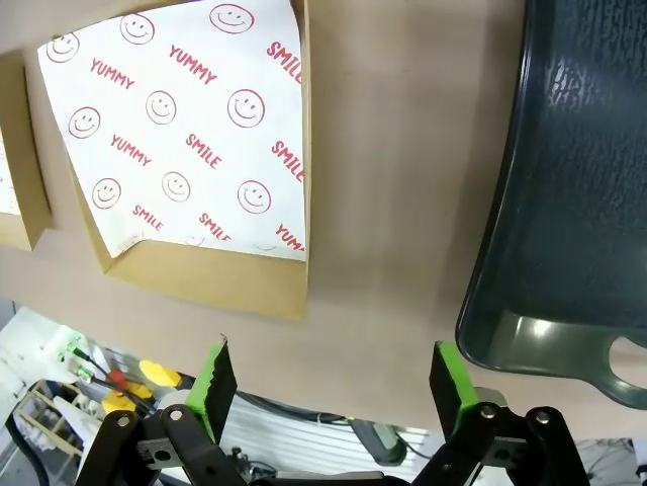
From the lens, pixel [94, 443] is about seven centimetres away.
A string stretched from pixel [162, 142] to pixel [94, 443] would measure fourteen centimetres.
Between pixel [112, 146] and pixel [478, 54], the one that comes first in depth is pixel [478, 54].
